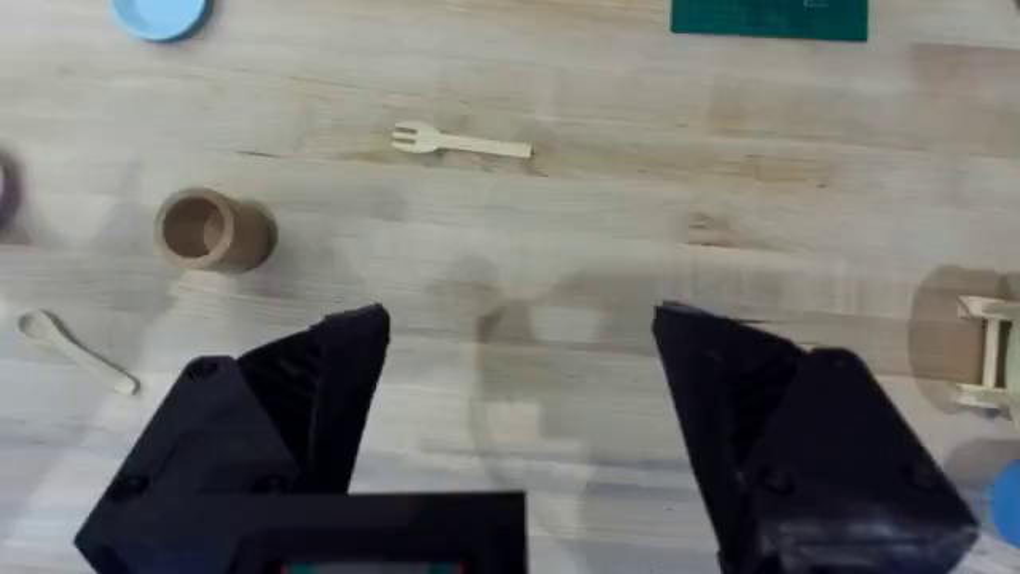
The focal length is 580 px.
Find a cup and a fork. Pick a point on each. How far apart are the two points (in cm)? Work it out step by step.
Cup: pixel (214, 228), depth: about 44.3 cm
Fork: pixel (462, 144), depth: about 47.1 cm
Offset in the image plane: about 20.0 cm
Depth offset = 47.1 - 44.3 = 2.8 cm
Straight-line distance = sqrt(offset in the image plane^2 + depth offset^2) = sqrt(20.0^2 + 2.8^2) = 20.2 cm
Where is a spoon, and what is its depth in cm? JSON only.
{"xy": [72, 351], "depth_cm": 46.2}
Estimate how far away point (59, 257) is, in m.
0.47
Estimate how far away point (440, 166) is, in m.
0.48
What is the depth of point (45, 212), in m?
0.47
